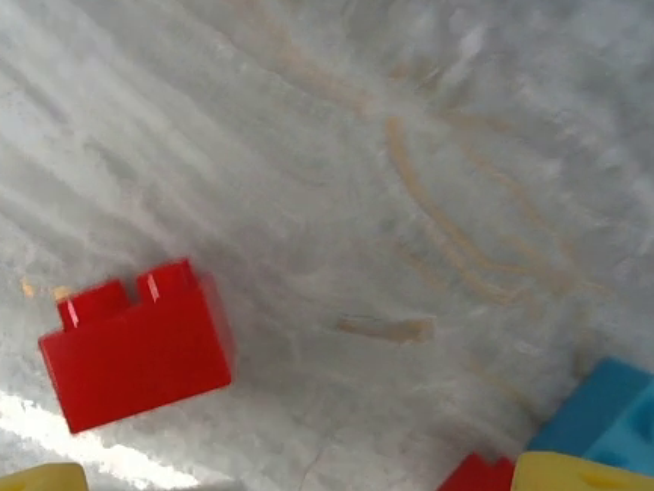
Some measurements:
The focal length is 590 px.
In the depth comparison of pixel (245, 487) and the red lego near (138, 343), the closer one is the red lego near (138, 343).
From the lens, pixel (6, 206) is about 130 mm away.
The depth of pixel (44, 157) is 131 mm.
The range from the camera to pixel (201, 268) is 137 mm.
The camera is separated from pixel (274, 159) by 138 mm.
